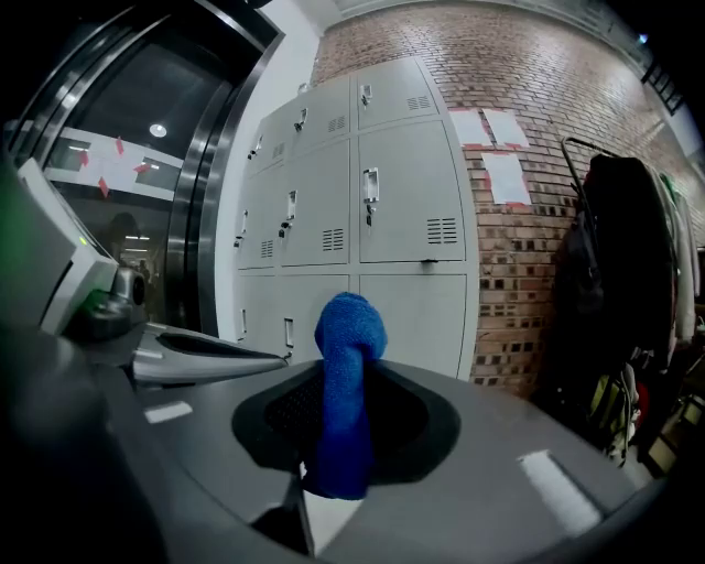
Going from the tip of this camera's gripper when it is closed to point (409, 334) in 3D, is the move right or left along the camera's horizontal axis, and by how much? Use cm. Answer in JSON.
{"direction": "right", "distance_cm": 14.9}

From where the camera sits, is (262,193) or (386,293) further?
(262,193)

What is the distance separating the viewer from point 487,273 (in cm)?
64.9

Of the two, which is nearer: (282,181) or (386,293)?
(386,293)

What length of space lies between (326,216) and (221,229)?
1.809 feet

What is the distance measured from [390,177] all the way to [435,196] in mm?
134

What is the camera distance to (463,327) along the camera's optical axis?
33.7cm

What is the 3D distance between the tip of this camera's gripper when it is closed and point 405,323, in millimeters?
325

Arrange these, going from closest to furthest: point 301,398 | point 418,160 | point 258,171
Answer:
point 301,398 < point 418,160 < point 258,171

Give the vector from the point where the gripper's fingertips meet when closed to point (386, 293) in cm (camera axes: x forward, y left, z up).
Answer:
(30.8, -9.4, 1.5)

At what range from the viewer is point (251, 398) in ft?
0.17

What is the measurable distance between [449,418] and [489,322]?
87.2 centimetres

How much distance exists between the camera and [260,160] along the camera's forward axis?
65.4 cm

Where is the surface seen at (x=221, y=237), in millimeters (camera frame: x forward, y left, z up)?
(646, 603, 191)

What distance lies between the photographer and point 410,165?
388 millimetres

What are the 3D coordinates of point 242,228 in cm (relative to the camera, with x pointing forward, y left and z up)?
(67.5, 50.6, 23.2)

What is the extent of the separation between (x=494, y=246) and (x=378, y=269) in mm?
646

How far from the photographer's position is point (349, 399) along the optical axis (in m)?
0.07

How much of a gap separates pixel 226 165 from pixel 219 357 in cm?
97.1

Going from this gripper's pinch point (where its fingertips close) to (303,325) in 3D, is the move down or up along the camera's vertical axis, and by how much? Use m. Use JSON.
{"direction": "down", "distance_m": 0.101}

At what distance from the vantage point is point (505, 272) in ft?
2.01

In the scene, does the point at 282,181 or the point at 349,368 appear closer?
the point at 349,368

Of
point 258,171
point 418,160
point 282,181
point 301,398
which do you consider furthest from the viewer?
point 258,171

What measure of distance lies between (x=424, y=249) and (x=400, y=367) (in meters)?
0.35

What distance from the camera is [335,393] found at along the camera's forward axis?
0.249 feet

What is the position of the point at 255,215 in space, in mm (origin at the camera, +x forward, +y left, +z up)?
(641, 422, 276)

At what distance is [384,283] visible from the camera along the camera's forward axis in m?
0.42
